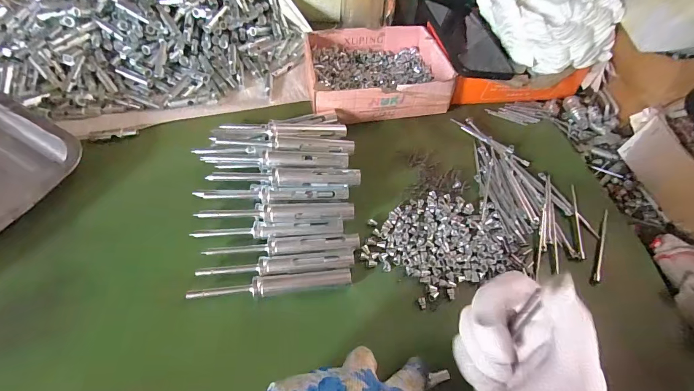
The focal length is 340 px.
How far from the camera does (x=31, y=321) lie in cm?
28.2

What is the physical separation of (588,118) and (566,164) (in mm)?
95

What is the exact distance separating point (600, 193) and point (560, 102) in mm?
154

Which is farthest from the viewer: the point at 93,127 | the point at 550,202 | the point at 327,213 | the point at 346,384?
the point at 93,127

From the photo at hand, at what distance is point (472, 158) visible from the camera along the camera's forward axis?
0.408 meters

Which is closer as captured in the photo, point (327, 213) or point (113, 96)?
point (327, 213)

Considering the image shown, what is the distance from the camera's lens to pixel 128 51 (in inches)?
17.92

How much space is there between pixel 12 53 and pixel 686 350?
809 mm

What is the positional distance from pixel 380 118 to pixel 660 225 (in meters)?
0.330

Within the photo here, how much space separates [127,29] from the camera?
1.501 ft

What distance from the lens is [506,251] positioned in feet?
1.104

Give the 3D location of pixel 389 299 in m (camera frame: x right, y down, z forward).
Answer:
(0.039, 0.095, 0.310)

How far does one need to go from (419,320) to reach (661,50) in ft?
1.238

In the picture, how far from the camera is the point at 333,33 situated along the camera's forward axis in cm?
46.5

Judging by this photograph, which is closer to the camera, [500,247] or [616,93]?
[500,247]

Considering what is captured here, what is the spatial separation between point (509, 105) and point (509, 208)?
17.6 centimetres

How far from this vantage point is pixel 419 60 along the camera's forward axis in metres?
0.484

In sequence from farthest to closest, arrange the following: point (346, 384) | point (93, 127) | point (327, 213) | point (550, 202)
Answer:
point (93, 127) > point (550, 202) > point (327, 213) > point (346, 384)

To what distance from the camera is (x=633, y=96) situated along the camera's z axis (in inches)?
16.10

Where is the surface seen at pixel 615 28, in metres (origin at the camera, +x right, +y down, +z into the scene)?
(0.313, -0.195, 0.393)

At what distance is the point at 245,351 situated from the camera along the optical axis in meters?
0.296

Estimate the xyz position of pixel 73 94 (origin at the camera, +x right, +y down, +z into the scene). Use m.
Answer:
(-0.339, -0.125, 0.419)
